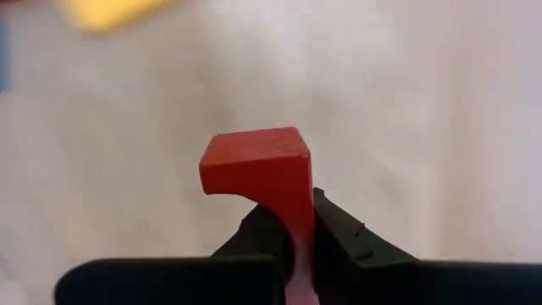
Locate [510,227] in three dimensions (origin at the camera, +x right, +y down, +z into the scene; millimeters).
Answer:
(206, 64, 234)

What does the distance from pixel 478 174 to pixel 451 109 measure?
6.1 cm

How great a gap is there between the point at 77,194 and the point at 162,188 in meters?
0.058

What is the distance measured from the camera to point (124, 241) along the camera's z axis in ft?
0.672

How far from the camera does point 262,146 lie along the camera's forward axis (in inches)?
3.20

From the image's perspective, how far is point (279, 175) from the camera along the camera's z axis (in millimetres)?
73

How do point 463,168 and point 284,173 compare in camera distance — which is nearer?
point 284,173

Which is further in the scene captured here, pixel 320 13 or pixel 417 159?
pixel 417 159

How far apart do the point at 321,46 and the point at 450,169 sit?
0.139 m

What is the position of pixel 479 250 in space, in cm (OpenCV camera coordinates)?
(18.4, 8.5, 24.0)

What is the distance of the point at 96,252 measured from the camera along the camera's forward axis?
20.5 centimetres

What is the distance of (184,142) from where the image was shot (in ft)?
0.608

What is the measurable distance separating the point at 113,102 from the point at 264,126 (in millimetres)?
98

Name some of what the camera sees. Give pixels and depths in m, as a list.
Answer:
- red block [257,163]: 0.071 m

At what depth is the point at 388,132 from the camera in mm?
197

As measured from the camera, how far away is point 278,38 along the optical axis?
0.559 feet

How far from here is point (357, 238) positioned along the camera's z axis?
67 millimetres

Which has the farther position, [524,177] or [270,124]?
[524,177]
